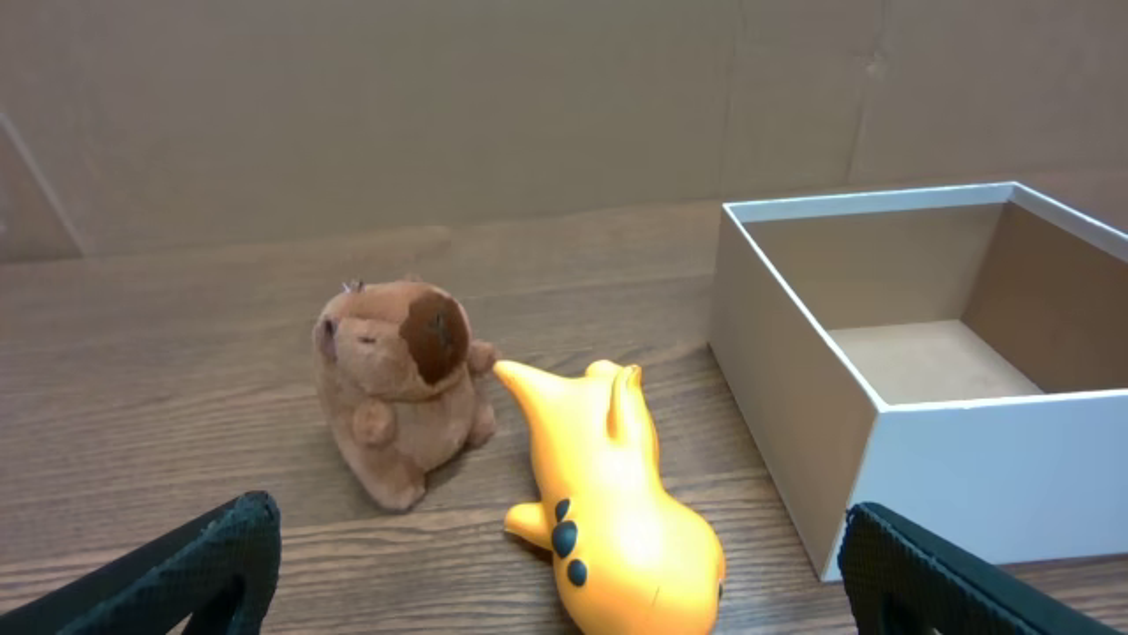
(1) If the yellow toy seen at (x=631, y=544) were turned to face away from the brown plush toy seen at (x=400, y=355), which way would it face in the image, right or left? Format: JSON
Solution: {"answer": "right"}
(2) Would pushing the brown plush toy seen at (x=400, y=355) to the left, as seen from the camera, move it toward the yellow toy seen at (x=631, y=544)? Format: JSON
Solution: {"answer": "no"}
